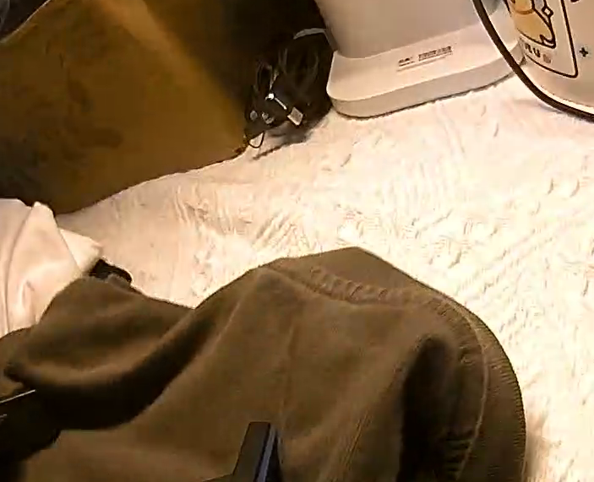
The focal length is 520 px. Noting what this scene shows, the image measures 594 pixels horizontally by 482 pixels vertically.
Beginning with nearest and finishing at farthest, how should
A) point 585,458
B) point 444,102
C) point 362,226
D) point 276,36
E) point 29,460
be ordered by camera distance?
point 585,458, point 29,460, point 362,226, point 444,102, point 276,36

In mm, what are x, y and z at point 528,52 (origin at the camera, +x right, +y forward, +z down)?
(96, 195, -82)

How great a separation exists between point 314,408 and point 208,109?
0.640 ft

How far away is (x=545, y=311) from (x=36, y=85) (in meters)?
0.271

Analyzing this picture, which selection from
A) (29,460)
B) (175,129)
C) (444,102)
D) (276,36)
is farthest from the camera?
(276,36)

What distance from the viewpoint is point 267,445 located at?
0.102 m

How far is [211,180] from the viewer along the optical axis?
0.878ft

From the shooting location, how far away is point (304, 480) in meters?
0.096

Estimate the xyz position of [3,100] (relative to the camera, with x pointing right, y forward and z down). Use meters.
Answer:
(-0.176, 0.270, -0.089)

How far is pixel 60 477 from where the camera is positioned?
14.3 cm

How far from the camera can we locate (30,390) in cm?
15.5

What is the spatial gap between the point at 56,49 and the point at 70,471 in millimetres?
200

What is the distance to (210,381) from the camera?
0.131 metres

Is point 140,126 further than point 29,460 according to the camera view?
Yes

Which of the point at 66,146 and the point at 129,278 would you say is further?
the point at 66,146

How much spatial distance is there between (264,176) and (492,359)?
0.551 ft

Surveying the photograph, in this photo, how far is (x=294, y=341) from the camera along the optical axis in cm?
11.9

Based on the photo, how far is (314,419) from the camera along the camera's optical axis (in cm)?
10.3

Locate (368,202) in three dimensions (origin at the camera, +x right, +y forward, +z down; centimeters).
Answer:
(2.8, 20.0, -1.5)

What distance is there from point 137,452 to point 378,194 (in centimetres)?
12.8

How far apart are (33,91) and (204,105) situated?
0.103 metres

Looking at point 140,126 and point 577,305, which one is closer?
point 577,305

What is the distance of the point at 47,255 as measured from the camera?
23.4cm
